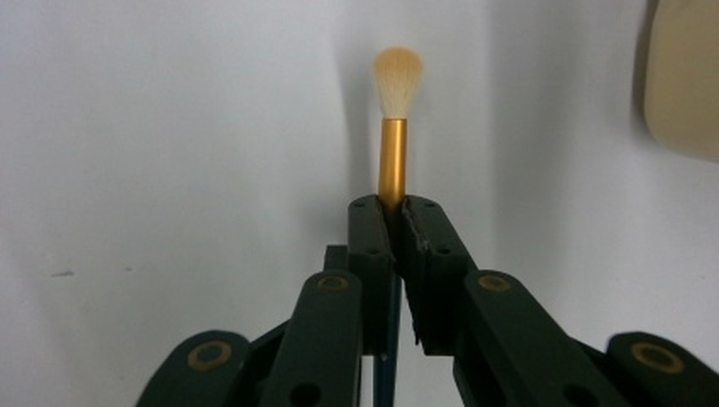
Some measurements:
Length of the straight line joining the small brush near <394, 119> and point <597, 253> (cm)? 10.5 cm
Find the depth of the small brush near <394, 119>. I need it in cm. 8.2 cm
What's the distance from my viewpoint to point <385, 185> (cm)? 8.5 cm
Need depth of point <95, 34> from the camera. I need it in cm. 9.6 cm
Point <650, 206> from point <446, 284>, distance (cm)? 10.9 cm
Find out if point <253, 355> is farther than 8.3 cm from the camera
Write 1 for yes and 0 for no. 0
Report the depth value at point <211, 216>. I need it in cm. 11.4 cm
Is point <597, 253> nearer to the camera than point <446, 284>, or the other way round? point <446, 284>
